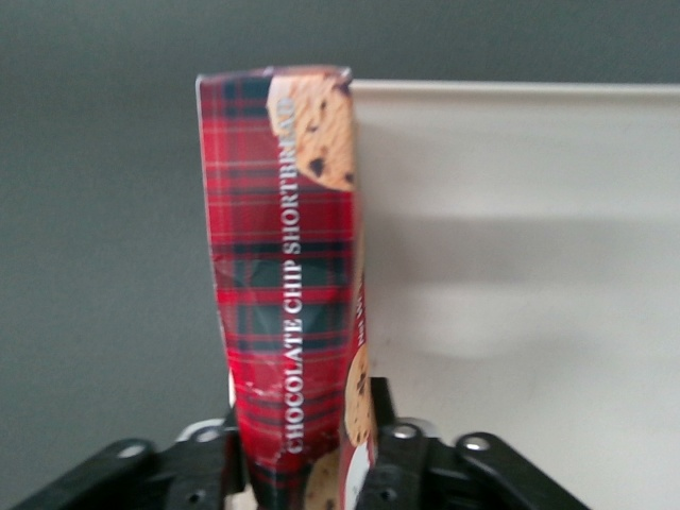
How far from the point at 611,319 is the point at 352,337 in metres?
0.158

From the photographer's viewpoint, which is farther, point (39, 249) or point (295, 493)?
point (39, 249)

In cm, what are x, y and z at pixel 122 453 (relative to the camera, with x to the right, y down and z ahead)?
(-5.6, 4.9, 10.5)

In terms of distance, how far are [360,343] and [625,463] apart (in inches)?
7.39

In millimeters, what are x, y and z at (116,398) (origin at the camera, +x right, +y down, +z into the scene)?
(-117, 72, 212)

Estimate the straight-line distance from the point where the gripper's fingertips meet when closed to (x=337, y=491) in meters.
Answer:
0.053

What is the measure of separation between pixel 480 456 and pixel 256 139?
9.4 centimetres

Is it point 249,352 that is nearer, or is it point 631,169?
point 249,352

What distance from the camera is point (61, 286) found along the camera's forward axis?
202 millimetres

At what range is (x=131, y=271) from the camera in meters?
0.201

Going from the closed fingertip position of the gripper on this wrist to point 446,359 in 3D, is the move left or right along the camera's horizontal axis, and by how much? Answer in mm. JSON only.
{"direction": "right", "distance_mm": 63}

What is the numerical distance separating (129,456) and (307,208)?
0.077m

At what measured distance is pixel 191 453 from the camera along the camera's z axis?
0.351 ft

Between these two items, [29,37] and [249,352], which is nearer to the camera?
[249,352]

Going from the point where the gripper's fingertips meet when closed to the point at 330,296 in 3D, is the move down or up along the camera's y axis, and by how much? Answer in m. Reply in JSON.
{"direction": "up", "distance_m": 0.043}

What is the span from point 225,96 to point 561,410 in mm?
211

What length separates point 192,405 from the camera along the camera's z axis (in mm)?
212

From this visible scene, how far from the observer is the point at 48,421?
0.702 ft

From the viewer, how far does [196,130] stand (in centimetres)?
19.1

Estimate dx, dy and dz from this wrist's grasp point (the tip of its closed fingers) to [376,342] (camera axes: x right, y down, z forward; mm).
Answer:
(29, -12, 39)

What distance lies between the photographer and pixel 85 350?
0.680 feet

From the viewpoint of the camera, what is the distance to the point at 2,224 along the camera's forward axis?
198 mm

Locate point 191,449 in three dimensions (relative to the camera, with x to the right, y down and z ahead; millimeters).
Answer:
(-40, 50, 109)

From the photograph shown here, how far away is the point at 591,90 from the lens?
0.602ft

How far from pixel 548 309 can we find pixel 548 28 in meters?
0.129
